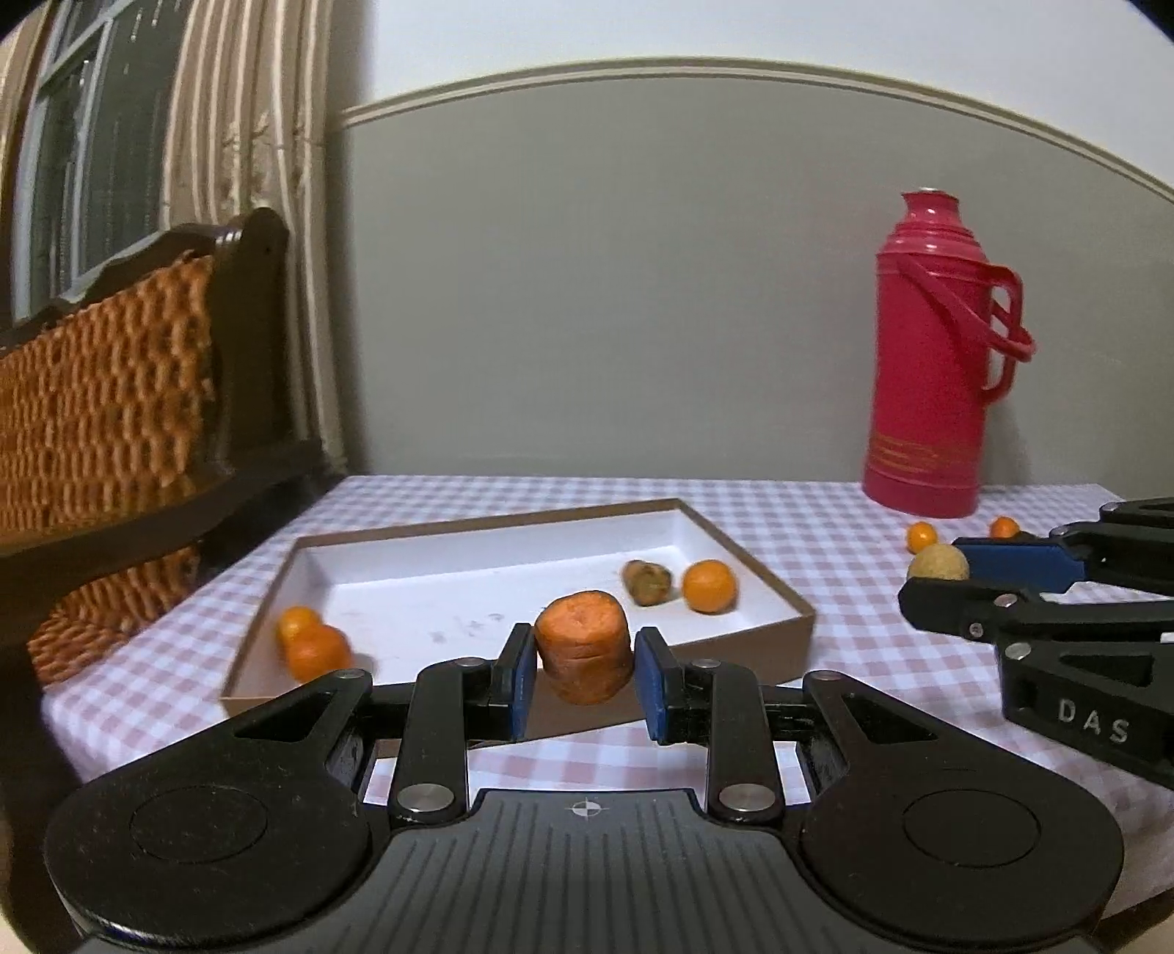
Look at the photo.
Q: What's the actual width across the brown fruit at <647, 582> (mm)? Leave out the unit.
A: 36
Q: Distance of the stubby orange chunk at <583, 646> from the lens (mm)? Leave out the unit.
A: 145
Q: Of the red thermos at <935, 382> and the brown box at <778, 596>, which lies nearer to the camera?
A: brown box
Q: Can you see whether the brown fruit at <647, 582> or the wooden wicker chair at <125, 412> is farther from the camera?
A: wooden wicker chair
